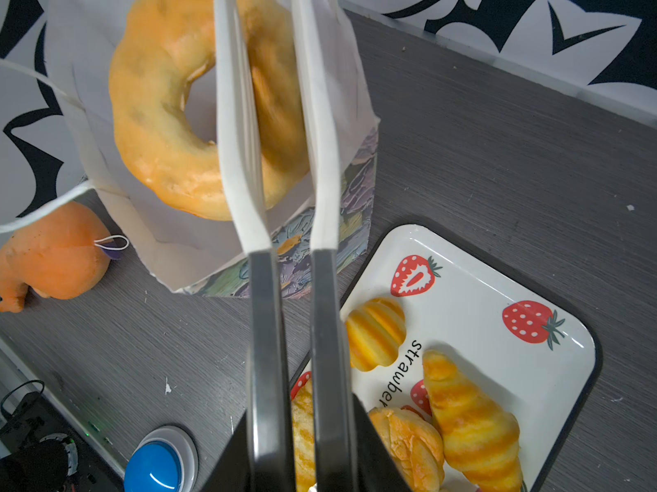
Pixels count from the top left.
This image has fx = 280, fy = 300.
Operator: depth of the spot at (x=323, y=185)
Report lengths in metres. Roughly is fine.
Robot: 0.08 m.
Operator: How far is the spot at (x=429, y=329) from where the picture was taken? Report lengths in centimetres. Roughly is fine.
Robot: 35 cm.
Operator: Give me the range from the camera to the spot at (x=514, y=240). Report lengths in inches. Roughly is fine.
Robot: 15 in.
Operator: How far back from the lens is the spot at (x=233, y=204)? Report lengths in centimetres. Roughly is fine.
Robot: 7 cm.
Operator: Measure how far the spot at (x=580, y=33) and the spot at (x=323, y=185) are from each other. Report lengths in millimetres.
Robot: 489 mm.
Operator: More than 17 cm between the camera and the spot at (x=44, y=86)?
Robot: Yes.
